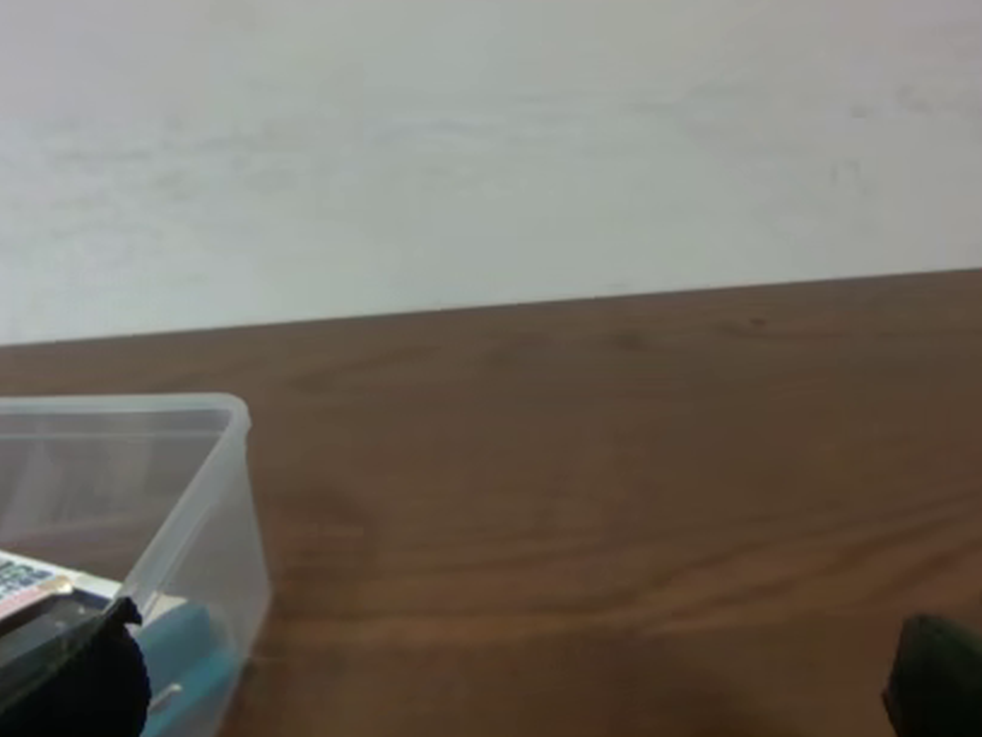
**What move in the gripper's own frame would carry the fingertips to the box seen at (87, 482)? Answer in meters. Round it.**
left: 0.19 m, then down: 0.11 m, then forward: 0.22 m

